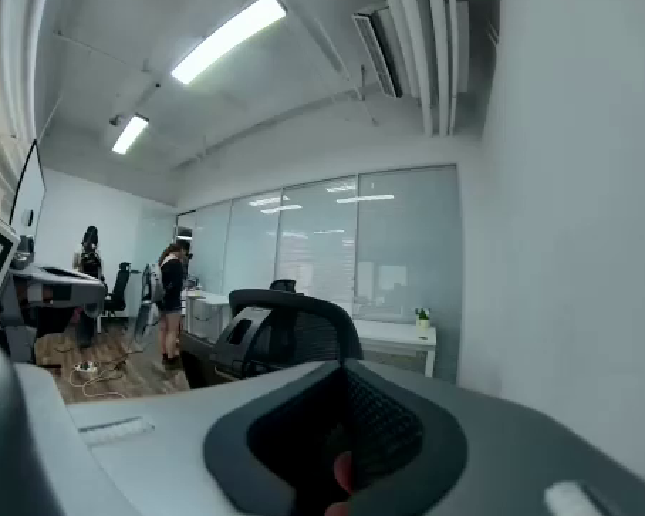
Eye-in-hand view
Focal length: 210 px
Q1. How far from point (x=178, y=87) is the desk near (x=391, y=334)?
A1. 3.62 m

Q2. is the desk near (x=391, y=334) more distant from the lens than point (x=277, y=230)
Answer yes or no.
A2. No

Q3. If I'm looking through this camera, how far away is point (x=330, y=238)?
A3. 2.37 m

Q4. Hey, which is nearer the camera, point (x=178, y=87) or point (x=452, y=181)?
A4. Point (x=452, y=181)

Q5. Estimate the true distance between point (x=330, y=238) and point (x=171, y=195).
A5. 4.05 m

